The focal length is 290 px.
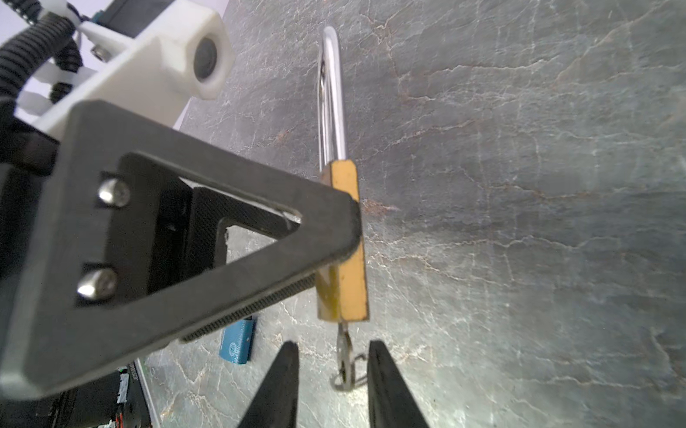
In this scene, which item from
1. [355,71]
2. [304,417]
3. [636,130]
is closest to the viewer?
[636,130]

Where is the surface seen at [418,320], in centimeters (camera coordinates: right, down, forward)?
(4.4, 5.8, 18.1)

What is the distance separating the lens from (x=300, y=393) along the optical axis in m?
0.226

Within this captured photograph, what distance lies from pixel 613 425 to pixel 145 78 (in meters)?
0.226

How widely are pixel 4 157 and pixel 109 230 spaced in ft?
0.107

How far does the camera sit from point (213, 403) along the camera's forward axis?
294mm

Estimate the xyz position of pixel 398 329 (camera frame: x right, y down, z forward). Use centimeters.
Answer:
(3.4, 6.5, 18.7)

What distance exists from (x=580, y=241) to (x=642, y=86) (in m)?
0.073

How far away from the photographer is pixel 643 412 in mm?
118

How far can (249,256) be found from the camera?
78mm

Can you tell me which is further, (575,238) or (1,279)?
(575,238)

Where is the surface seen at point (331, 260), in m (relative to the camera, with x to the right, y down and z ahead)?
(-0.003, 0.012, 0.082)

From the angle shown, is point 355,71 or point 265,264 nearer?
point 265,264

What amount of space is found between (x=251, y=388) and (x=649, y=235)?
0.525 ft

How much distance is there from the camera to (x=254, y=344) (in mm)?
274

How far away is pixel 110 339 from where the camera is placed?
6.5cm

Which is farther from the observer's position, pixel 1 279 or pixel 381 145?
pixel 381 145

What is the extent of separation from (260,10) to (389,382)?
566mm

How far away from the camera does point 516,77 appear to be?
0.174 meters

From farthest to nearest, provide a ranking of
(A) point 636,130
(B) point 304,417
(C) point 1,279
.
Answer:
(B) point 304,417 > (A) point 636,130 > (C) point 1,279

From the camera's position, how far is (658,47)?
13.5cm

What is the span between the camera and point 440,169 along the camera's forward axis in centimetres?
19.3

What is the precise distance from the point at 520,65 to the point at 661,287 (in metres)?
0.123
